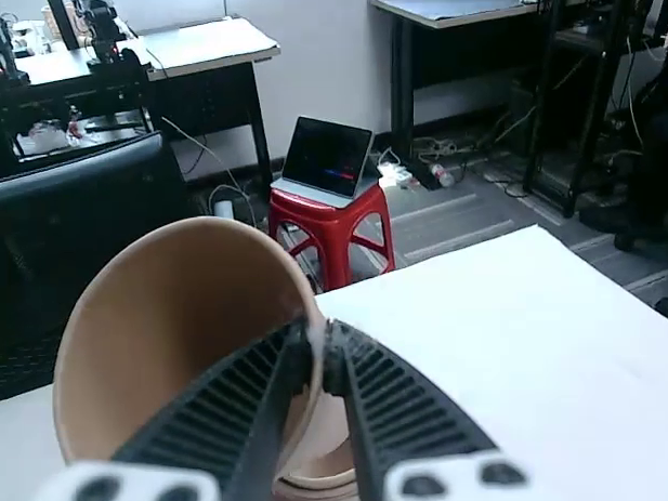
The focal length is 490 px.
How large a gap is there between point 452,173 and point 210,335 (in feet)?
6.736

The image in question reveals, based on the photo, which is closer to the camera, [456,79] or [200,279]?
[200,279]

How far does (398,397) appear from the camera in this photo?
0.099 metres

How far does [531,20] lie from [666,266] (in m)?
1.153

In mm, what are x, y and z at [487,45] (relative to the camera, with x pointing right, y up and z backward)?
(653, 869, -2067)

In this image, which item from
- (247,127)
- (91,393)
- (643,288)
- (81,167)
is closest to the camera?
(91,393)

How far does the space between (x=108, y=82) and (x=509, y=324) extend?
102.0cm

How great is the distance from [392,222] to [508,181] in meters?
0.565

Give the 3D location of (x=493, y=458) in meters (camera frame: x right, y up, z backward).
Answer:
(0.026, -0.034, -0.079)

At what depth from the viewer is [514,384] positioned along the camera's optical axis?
1.468 ft

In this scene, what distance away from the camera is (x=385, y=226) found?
1.433 meters

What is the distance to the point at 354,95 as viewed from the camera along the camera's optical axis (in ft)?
7.173

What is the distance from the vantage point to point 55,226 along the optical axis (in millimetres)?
526

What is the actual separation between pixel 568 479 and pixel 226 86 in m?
1.656

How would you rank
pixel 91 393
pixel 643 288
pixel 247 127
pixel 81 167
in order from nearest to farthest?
pixel 91 393 → pixel 81 167 → pixel 643 288 → pixel 247 127

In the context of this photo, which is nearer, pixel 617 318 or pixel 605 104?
pixel 617 318

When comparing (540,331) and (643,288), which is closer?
(540,331)

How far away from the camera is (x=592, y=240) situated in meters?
1.717

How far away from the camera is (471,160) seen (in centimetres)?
222.9

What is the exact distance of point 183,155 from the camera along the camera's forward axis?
2025 mm

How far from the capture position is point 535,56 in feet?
7.108

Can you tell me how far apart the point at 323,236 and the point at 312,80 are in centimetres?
107.1

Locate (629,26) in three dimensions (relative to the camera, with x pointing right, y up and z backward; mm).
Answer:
(940, 713, -1531)
